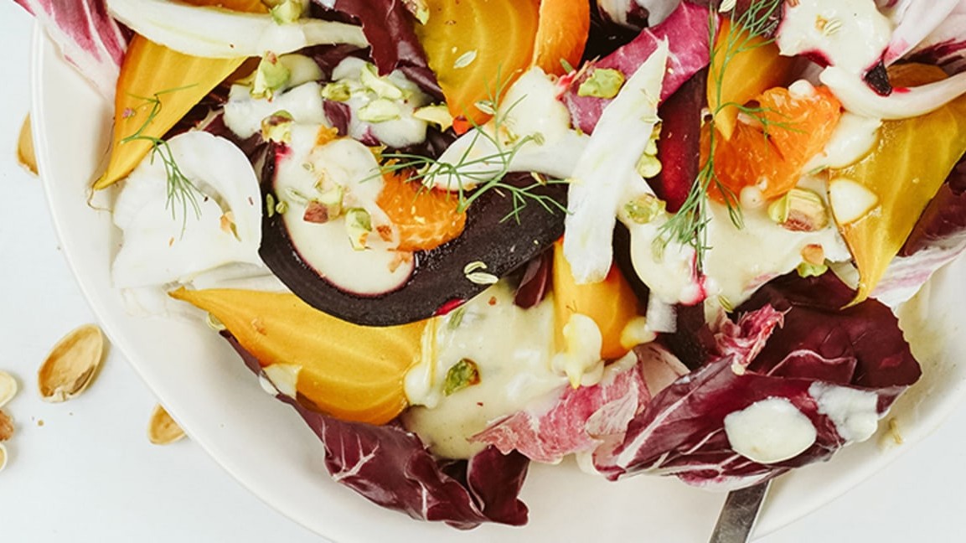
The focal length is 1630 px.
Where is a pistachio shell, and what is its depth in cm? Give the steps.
Pixel: (71, 364)
Edge pixels: (44, 400), (99, 328)
Size in the image = √((99 - 44)² + (400 - 328)²) = 91 px
Physical size ≈ 2.3 cm
Depth = focal length · physical size / size in the image = 1630 · 2.3 / 91 = 41.2 cm
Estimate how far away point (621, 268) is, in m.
0.341
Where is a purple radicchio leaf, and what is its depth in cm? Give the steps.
Pixel: (768, 374)
Edge pixels: (606, 473), (892, 317)
Size in the image = √((892 - 606)² + (473 - 317)²) = 326 px
Physical size ≈ 6.8 cm
Depth = focal length · physical size / size in the image = 1630 · 6.8 / 326 = 34.0 cm
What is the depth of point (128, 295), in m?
0.357
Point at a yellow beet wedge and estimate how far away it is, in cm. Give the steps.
Pixel: (321, 349)
Edge pixels: (176, 290), (404, 390)
Size in the image = √((404 - 176)² + (390 - 290)²) = 249 px
Physical size ≈ 5.4 cm
Depth = focal length · physical size / size in the image = 1630 · 5.4 / 249 = 35.3 cm
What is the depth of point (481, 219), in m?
0.335
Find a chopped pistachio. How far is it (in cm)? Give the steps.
Pixel: (800, 210)
Edge pixels: (768, 208), (828, 214)
Size in the image = √((828 - 768)² + (214 - 208)²) = 60 px
Physical size ≈ 1.2 cm
Depth = focal length · physical size / size in the image = 1630 · 1.2 / 60 = 32.6 cm
